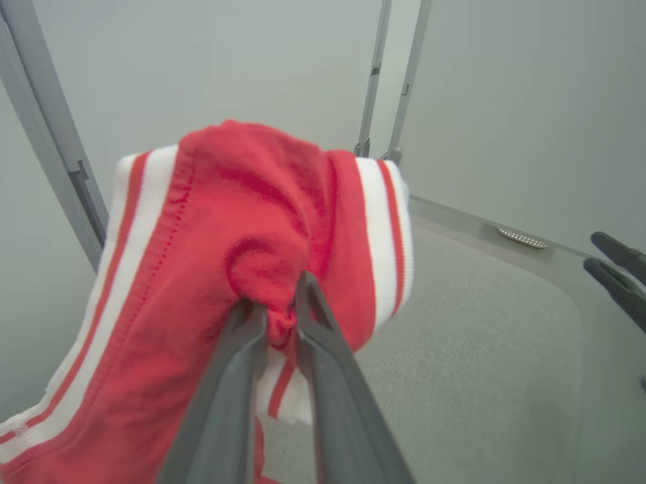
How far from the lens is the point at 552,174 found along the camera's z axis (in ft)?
2.69

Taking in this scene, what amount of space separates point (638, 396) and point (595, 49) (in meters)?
0.72

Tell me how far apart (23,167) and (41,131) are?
0.211ft

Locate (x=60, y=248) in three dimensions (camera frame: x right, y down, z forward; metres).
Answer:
(-0.457, 0.010, 0.526)

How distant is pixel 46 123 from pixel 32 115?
2.1 centimetres

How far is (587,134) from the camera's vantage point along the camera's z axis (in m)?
0.75

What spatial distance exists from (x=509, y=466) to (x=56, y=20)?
28.37 inches

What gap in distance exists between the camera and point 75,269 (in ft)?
1.85

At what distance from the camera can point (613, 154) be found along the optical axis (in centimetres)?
73.8

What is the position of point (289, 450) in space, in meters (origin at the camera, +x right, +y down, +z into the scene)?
(-0.033, 0.207, 0.312)

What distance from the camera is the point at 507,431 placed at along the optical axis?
0.38 m

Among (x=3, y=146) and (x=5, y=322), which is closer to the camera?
(x=3, y=146)

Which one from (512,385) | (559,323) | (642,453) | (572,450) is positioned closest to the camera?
(572,450)

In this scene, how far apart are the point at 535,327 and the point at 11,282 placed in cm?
80.5

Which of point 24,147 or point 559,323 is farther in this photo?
point 559,323

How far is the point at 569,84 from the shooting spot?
72.5 cm

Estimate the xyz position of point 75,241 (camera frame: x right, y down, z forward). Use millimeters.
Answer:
(-442, -2, 543)

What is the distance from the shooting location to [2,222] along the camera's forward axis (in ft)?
1.41

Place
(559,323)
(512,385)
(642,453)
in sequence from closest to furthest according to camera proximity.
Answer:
(512,385) < (559,323) < (642,453)

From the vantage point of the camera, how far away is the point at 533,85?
2.491 feet

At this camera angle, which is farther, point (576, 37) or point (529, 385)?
point (576, 37)

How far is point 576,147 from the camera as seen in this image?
771 mm

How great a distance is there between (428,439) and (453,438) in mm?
30
